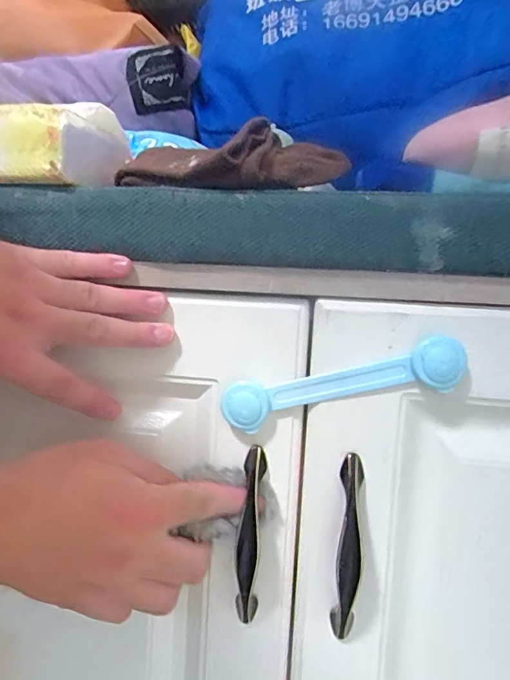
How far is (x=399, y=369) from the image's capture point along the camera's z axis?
0.287 metres

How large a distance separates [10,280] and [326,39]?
0.405 meters

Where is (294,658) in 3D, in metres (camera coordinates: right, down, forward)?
(0.028, 0.229, 0.318)

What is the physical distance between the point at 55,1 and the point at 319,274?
0.549 m

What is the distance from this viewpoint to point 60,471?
0.245 m

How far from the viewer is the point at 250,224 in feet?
0.955

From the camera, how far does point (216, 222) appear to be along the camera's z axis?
0.295 meters

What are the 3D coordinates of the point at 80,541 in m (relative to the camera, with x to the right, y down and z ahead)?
(-0.097, 0.112, 0.245)

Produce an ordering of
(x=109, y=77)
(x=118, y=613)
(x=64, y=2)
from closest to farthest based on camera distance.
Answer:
(x=118, y=613)
(x=109, y=77)
(x=64, y=2)

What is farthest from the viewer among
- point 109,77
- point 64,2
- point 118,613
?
point 64,2

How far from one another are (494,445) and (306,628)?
182 mm

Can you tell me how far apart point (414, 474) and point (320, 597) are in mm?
108

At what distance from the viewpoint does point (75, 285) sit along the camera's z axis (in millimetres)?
297

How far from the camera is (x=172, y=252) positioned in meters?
0.303

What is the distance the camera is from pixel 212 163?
28.9cm

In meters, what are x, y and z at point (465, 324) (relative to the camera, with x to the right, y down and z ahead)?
(0.137, -0.010, 0.286)

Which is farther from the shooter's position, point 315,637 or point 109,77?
point 109,77

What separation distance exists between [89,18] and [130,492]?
594 millimetres

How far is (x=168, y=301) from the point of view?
31.0 cm

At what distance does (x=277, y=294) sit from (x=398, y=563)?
206 millimetres

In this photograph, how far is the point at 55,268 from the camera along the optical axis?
29.5 centimetres

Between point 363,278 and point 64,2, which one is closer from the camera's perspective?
point 363,278

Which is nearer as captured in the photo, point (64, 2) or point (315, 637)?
point (315, 637)
